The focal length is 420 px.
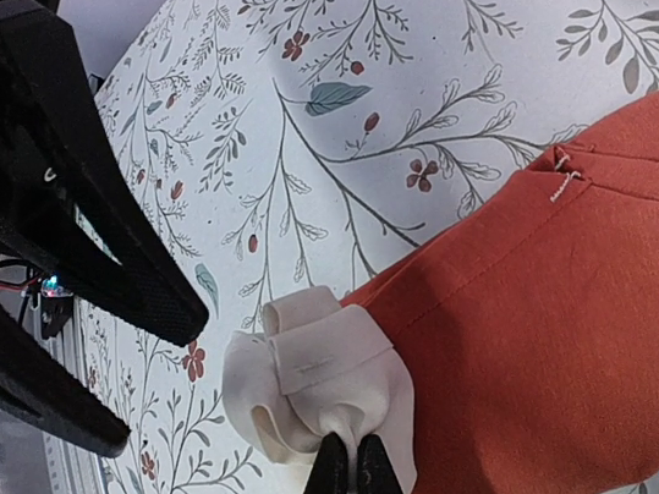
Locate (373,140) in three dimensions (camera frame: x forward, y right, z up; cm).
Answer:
(15.2, 1.6, 4.0)

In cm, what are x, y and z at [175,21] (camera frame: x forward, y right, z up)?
(31.1, -13.7, 19.6)

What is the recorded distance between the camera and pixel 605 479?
7.1 cm

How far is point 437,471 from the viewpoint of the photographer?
0.323ft

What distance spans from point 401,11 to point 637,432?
0.571 feet

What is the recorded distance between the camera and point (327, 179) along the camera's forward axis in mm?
162

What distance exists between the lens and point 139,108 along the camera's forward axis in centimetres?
29.9

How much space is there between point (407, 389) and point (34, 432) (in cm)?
41.7

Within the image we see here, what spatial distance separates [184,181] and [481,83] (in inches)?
6.59

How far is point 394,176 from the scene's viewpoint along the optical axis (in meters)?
0.143

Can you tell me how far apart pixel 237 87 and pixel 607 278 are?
20.2 cm

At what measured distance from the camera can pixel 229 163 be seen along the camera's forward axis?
0.203 m

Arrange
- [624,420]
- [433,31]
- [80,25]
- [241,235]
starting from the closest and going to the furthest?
1. [624,420]
2. [433,31]
3. [241,235]
4. [80,25]

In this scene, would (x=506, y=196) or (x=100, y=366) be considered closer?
(x=506, y=196)

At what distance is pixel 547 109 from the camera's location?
0.374 feet

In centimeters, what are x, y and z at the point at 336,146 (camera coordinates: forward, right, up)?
(16.2, 0.3, 4.0)

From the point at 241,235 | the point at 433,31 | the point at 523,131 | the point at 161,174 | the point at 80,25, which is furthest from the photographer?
the point at 80,25

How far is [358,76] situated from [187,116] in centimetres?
13.0

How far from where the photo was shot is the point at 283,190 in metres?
0.175

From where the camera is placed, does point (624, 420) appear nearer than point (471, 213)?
Yes

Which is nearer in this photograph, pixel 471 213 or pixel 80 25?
pixel 471 213

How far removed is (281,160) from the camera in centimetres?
18.0

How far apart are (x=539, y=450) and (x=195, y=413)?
15.1 centimetres
